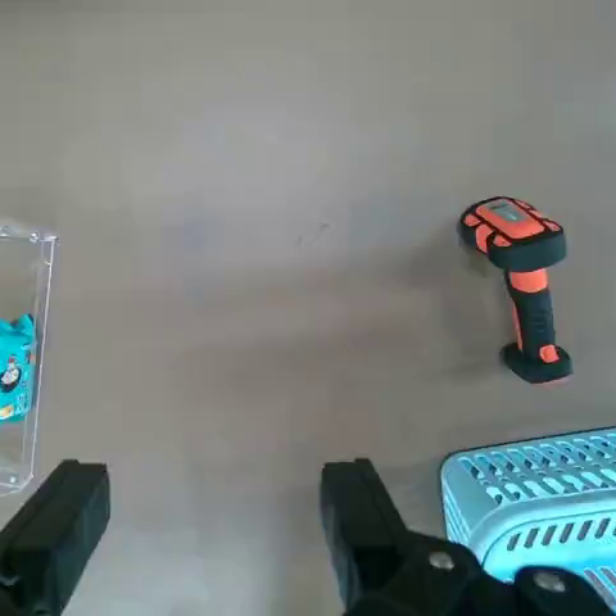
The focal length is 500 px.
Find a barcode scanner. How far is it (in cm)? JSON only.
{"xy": [522, 243], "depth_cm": 46.7}
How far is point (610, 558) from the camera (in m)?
0.611
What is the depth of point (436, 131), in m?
0.534
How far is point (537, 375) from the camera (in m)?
0.509
